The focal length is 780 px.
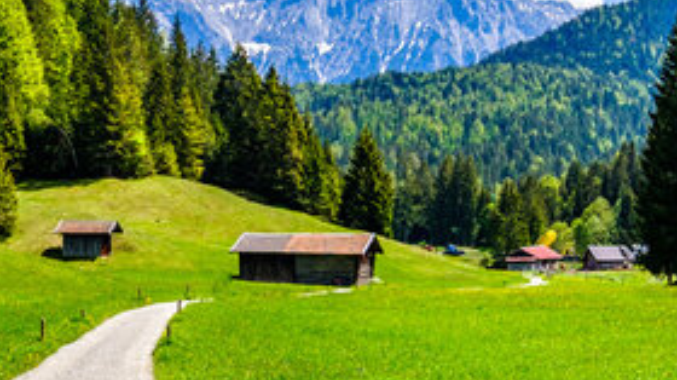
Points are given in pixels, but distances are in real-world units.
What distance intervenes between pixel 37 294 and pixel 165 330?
1823 cm

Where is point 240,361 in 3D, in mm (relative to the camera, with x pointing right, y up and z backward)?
(-3527, -6164, -28097)

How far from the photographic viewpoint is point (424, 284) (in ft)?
251

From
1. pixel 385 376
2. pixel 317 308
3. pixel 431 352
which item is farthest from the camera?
pixel 317 308

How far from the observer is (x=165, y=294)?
62483mm

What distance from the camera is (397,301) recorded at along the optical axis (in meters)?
49.9

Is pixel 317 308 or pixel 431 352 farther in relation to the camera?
pixel 317 308

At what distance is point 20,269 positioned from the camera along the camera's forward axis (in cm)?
5898

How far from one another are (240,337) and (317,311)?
11.4 meters

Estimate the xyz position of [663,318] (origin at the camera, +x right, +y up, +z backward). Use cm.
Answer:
(1414, -559, -3425)

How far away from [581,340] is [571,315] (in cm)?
781

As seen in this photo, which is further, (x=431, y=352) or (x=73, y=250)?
(x=73, y=250)

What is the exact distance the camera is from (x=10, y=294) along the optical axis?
164 feet

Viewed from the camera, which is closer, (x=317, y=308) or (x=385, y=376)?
(x=385, y=376)

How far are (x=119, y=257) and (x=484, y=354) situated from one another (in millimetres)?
53548

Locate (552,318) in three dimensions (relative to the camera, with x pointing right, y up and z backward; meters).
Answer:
(10.13, -6.09, -37.26)

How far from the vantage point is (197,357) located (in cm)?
2900

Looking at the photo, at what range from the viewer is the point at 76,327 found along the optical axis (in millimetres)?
38821

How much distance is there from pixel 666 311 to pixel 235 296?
110 feet

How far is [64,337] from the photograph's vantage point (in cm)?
3536

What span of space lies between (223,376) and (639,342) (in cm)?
1539

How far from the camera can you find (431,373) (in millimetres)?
24584

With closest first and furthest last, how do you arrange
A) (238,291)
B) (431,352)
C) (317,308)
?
1. (431,352)
2. (317,308)
3. (238,291)
